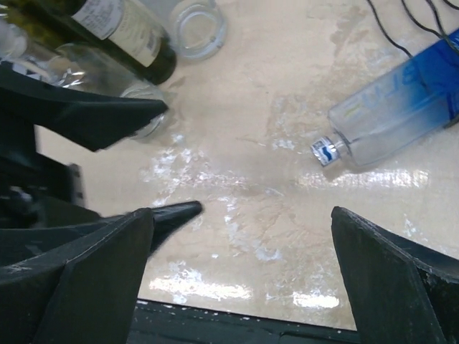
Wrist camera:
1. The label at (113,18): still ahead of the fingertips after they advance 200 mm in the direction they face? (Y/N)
Y
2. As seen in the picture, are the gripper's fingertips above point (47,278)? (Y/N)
Y.
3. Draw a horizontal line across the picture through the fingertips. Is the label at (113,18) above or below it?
In the picture, the label at (113,18) is above the fingertips.
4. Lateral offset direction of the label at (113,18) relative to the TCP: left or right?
Pretty sure it's left.
